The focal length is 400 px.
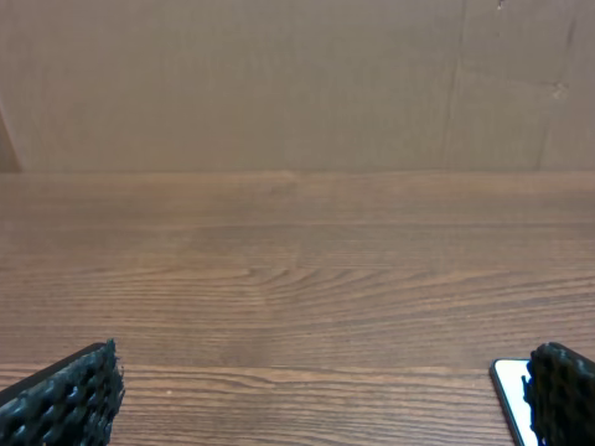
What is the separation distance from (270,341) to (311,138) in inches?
13.97

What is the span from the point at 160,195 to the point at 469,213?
409 mm

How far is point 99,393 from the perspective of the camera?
0.296ft

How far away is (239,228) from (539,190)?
1.320 ft

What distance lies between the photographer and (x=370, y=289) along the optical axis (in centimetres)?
37.2

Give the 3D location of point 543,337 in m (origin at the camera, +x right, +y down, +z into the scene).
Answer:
(0.196, 0.092, 0.311)

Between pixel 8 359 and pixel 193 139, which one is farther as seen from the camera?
pixel 193 139

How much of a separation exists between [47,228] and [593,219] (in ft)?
2.138

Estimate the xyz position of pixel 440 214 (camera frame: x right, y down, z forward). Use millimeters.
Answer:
(175, -10, 485)

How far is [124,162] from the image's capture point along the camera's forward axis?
63.9cm

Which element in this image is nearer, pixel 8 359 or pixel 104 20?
pixel 8 359

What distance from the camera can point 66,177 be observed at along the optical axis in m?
0.631

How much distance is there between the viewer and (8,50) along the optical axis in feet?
1.874

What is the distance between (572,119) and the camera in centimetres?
55.5

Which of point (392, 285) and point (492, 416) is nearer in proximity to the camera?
point (492, 416)

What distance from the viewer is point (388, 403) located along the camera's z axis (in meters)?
0.269

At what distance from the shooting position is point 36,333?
0.340 m

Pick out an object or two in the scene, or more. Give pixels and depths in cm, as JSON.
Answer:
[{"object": "brown cardboard wall", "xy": [311, 86], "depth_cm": 56.2}]
